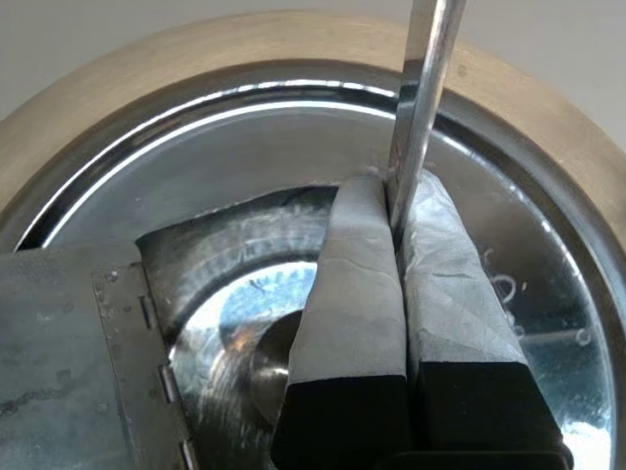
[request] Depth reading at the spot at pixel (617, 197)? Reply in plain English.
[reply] The camera is 21.9 cm from the spot at pixel (617, 197).
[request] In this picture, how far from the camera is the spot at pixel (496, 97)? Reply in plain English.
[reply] It's roughly 22.9 cm from the lens.
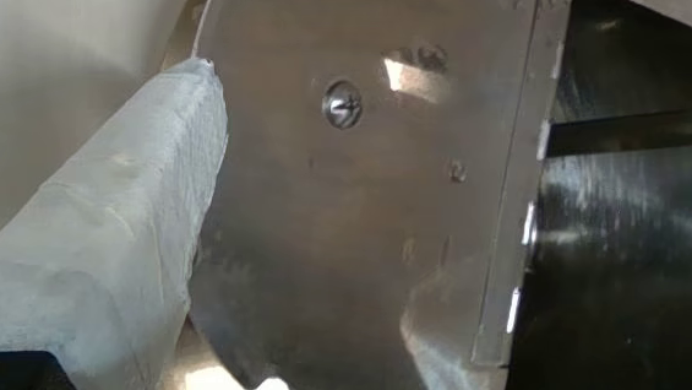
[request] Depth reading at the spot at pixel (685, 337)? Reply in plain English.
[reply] The camera is 24.8 cm from the spot at pixel (685, 337).
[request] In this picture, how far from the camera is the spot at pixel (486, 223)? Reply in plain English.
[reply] It's roughly 21.4 cm from the lens.
